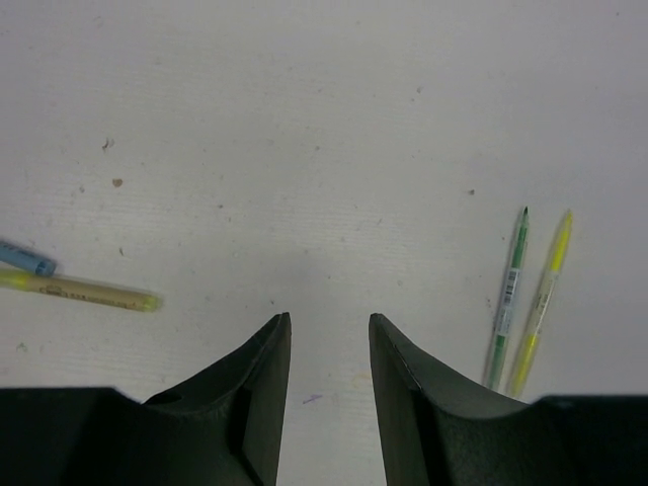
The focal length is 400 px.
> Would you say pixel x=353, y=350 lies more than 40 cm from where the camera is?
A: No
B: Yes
A
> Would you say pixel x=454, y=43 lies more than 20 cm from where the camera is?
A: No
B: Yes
B
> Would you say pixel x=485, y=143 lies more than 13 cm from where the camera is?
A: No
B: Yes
B
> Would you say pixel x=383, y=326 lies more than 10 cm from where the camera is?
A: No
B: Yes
B
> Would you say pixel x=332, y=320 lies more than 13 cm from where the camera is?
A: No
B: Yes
B
